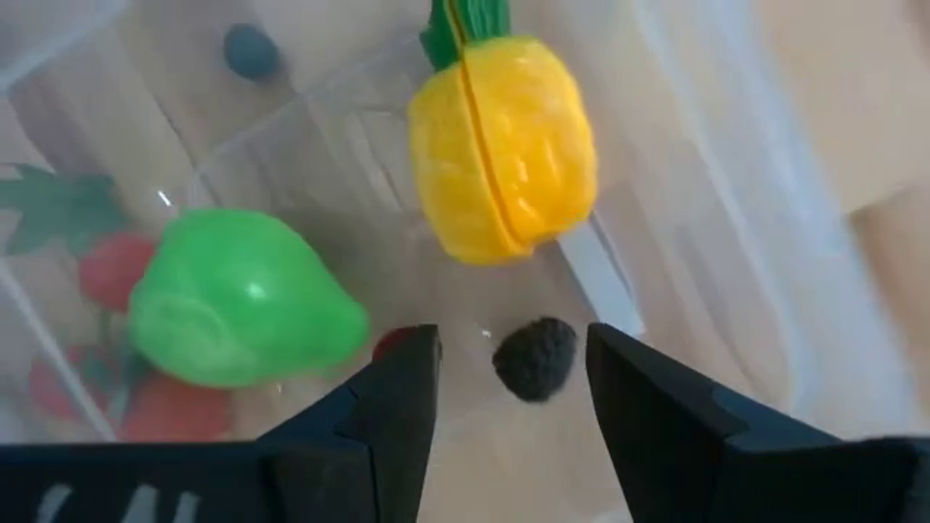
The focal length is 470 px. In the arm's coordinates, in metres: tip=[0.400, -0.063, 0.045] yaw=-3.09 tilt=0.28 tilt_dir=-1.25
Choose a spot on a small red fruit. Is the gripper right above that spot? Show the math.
Small red fruit: pixel (111, 266)
Spot straight below the gripper: (513, 305)
Error right in the picture ≈ -0.139 m
Error up in the picture ≈ 0.012 m
Picture right, in the arm's axes = (cos(yaw), sin(yaw)) = (cos(-3.09), sin(-3.09)) = (-0.999, -0.052)
Picture up, in the arm's axes = (-sin(yaw), cos(yaw)) = (0.052, -0.999)
Move = error right × picture right + error up × picture up = -0.139 × (-0.999, -0.052) + 0.012 × (0.052, -0.999) = (0.139, -0.005) m
Goal = tip + move = (0.400, -0.063) + (0.139, -0.005) = (0.539, -0.068) m
Distance to move = √(0.139² + (-0.005)²) = 0.139 m
Lined up (within 0.02 m)? 0.139 ≥ 0.02, so no
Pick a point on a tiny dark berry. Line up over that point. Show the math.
Tiny dark berry: pixel (534, 356)
Spot straight below the gripper: (513, 305)
Error right in the picture ≈ 0.007 m
Error up in the picture ≈ -0.014 m
Picture right, in the arm's axes = (cos(yaw), sin(yaw)) = (cos(-3.09), sin(-3.09)) = (-0.999, -0.052)
Picture up, in the arm's axes = (-sin(yaw), cos(yaw)) = (0.052, -0.999)
Move = error right × picture right + error up × picture up = 0.007 × (-0.999, -0.052) + (-0.014) × (0.052, -0.999) = (-0.008, 0.014) m
Goal = tip + move = (0.400, -0.063) + (-0.008, 0.014) = (0.392, -0.049) m
Distance to move = √((-0.008)² + 0.014²) = 0.016 m
Already lined up (within 0.02 m)? 0.016 < 0.02, so yes
